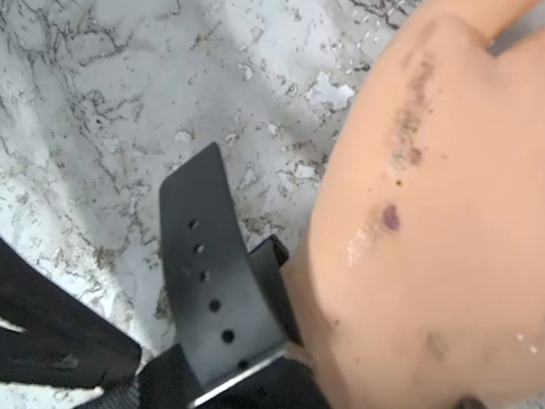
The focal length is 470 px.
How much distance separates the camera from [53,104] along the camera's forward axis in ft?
0.701

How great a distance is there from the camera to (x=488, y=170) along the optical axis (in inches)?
3.76

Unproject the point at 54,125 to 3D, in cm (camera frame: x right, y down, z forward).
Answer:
(-9.1, -3.2, 21.2)

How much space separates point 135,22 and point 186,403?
150 mm

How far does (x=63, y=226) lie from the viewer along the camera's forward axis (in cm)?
20.1

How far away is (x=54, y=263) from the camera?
0.200 m

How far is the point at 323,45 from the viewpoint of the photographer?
16.0 cm

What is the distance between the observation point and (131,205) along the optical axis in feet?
0.614

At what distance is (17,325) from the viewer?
0.107m

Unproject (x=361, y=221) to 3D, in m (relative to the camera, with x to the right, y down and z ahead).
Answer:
(0.020, 0.003, 0.099)

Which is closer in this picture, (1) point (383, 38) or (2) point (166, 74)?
(1) point (383, 38)

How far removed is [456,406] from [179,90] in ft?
0.459

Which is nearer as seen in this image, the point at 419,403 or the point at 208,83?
the point at 419,403

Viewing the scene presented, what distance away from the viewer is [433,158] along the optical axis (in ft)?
0.314

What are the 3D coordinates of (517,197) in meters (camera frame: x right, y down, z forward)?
(0.052, -0.001, 0.094)

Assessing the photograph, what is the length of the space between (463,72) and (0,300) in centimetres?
10.5

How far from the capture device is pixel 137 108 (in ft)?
0.634

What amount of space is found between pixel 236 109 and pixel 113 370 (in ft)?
0.294

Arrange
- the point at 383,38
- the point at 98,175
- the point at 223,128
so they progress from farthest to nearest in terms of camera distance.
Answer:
the point at 98,175, the point at 223,128, the point at 383,38

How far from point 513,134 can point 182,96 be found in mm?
126

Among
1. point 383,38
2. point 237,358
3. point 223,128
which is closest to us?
point 237,358

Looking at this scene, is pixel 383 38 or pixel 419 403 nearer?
pixel 419 403

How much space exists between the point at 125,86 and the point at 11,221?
72mm
